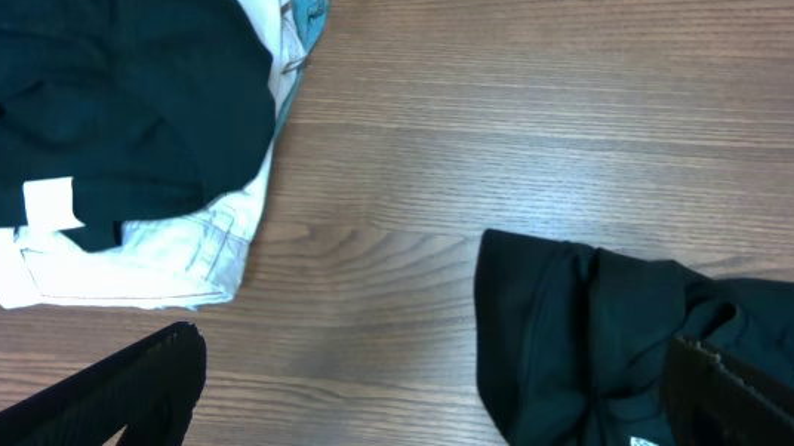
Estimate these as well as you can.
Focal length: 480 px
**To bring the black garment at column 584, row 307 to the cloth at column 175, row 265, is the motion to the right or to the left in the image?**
Left

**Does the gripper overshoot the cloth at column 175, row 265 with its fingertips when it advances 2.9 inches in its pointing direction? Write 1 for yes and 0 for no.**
0

